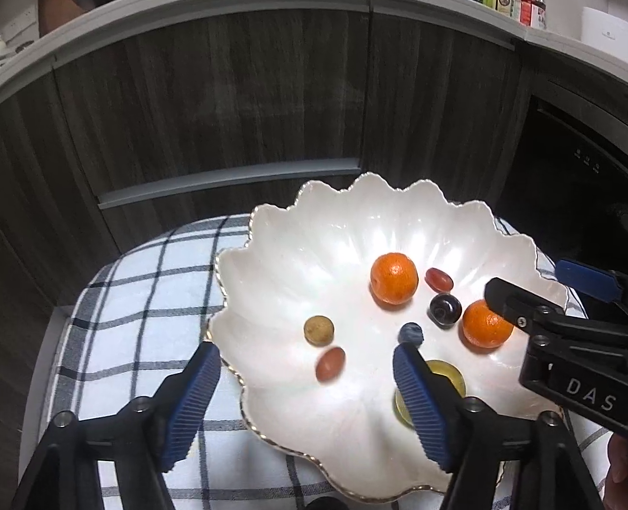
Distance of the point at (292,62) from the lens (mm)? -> 431
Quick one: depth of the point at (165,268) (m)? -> 0.28
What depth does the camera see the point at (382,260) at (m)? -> 0.24
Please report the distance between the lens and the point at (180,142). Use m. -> 0.49
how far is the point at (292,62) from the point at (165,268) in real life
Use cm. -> 40
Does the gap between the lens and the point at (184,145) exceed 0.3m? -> Yes.
